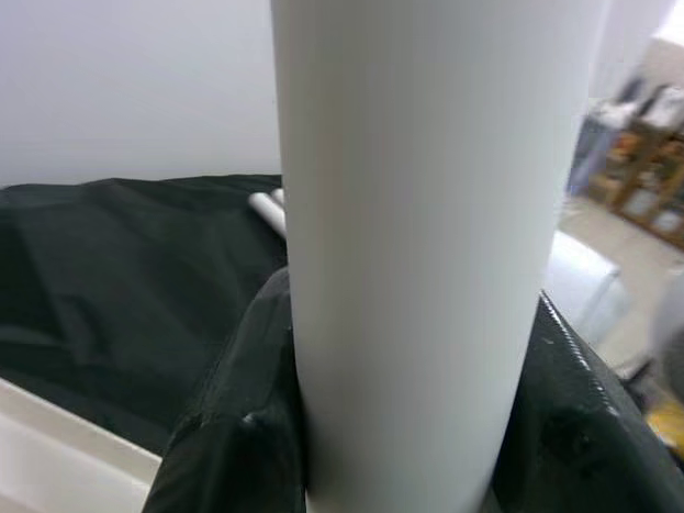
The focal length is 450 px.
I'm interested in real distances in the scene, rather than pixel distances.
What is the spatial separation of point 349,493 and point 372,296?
0.03 m

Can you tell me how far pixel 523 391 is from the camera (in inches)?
2.38

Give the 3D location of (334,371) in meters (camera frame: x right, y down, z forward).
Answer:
(-0.001, 0.015, 0.058)

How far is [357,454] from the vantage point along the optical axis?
0.06m

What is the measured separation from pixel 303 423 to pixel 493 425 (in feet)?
0.09

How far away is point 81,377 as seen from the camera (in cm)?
38.4

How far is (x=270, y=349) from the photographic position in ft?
0.20

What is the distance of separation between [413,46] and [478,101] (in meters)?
0.01

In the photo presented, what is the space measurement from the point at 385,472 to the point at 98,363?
41.2 centimetres

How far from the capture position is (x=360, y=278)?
0.179ft

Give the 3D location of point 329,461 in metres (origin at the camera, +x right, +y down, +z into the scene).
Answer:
(-0.002, 0.029, 0.064)

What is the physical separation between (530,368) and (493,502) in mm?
20

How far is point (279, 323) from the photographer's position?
6.6 cm

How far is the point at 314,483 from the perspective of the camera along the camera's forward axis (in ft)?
0.22

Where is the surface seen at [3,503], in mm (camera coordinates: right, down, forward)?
(-207, 151, 277)

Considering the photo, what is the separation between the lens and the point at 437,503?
0.202ft

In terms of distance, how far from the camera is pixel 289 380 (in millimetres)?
60
